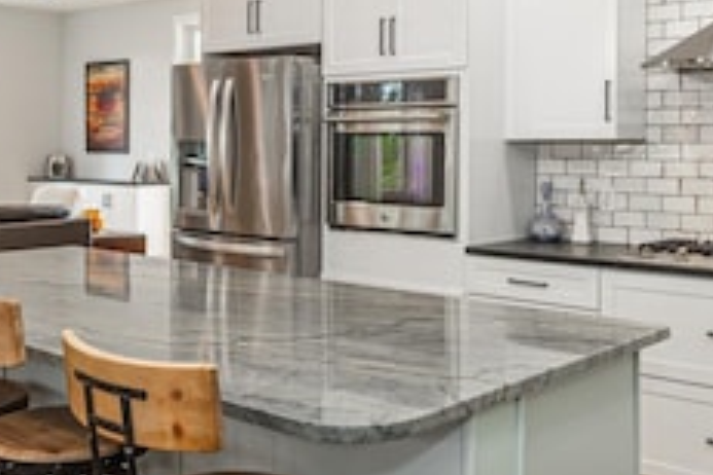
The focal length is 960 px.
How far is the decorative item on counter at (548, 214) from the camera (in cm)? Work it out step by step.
Endpoints: (546, 178), (546, 243)
True span ≈ 28.2 cm
Span in the image = 243 − 178 = 65 px
Depth = focal length × true span ÷ span in the image = 960 × 28.2 ÷ 65 = 416.5 cm
